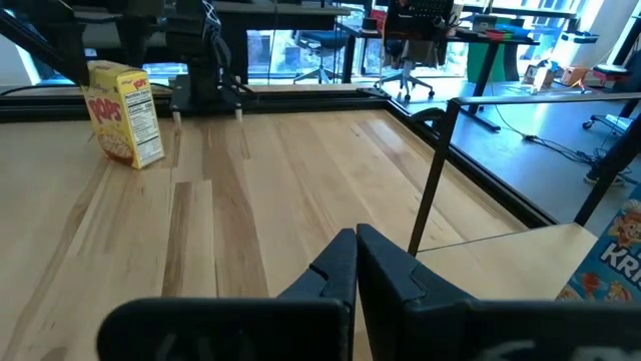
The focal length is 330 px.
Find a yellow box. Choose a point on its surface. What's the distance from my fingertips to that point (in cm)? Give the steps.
Where the fingertips would meet: pixel (358, 236), depth: about 10.9 cm
Yellow box: pixel (118, 98), depth: about 38.0 cm
Ahead = object depth - fingertip depth = 38.0 - 10.9 = 27.1 cm
Right of the fingertips: about -25.7 cm
Down from the fingertips: about -11.6 cm
Total distance = sqrt(ahead^2 + right^2 + down^2) = sqrt(27.1^2 + (-25.7)^2 + (-11.6)^2) = 39.1 cm
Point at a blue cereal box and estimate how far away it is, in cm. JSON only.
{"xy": [606, 277], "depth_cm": 18.0}
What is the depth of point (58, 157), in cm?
43.9
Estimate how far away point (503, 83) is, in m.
4.125
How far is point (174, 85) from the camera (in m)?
0.641
